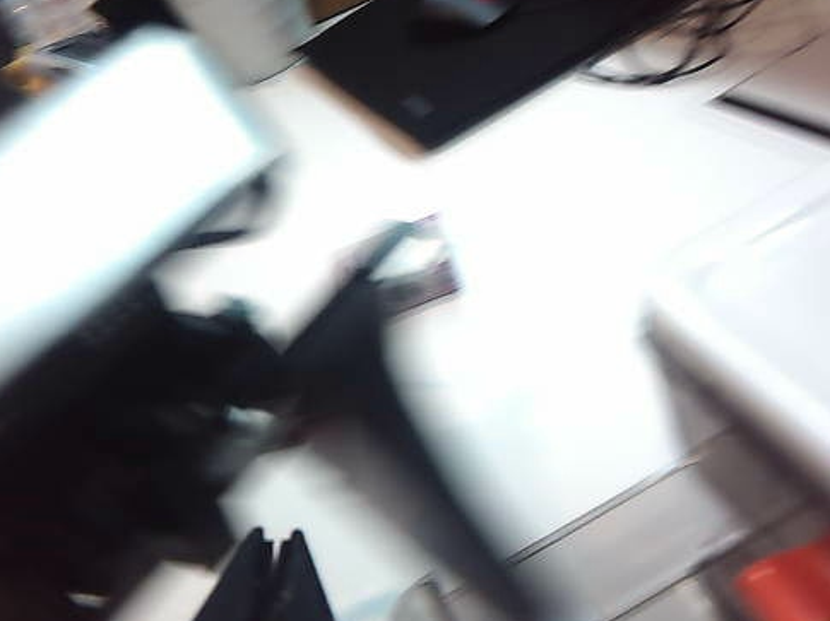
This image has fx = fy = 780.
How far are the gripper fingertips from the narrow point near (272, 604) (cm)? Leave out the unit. 0.7
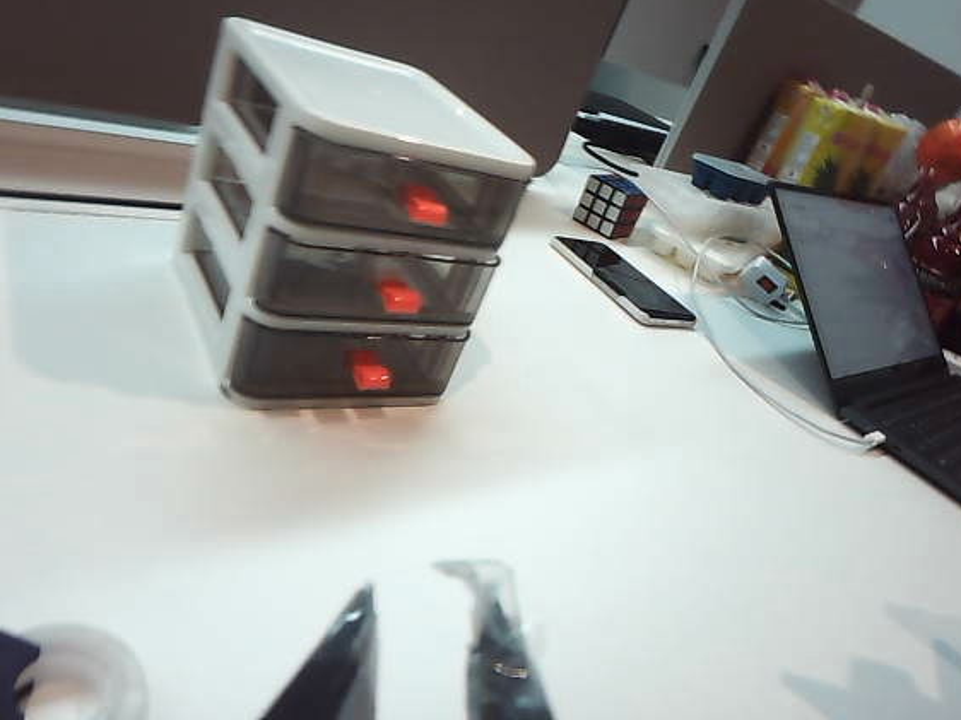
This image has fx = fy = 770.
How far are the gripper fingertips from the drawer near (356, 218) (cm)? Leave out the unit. 30.7
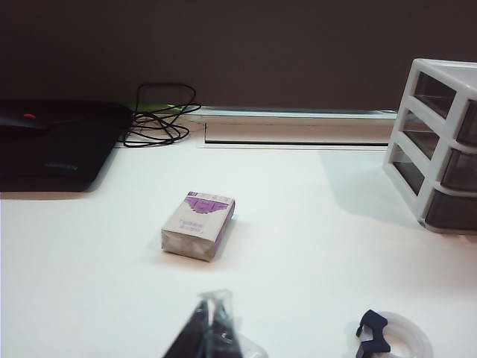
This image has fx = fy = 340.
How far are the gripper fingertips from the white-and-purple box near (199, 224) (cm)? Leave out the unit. 24.1
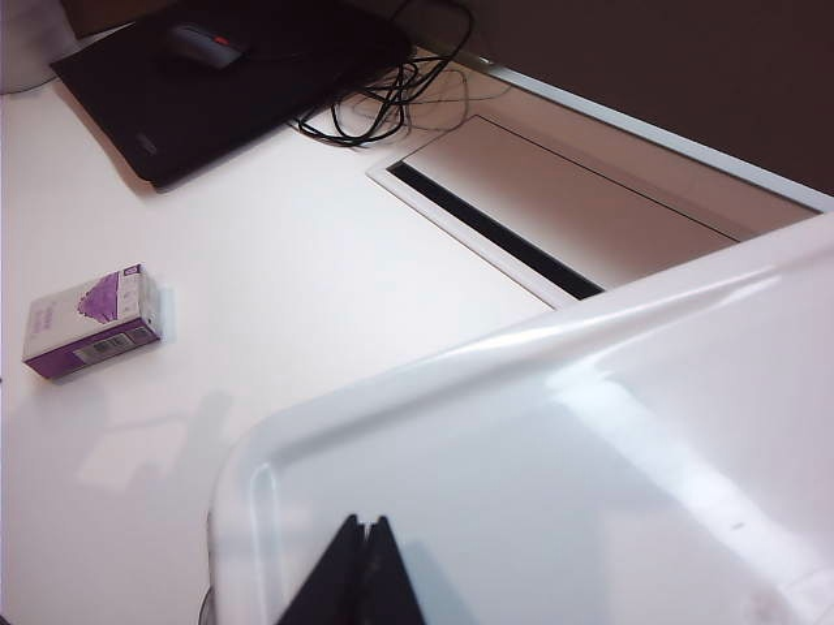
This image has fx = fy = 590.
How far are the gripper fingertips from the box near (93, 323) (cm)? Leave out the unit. 32.1
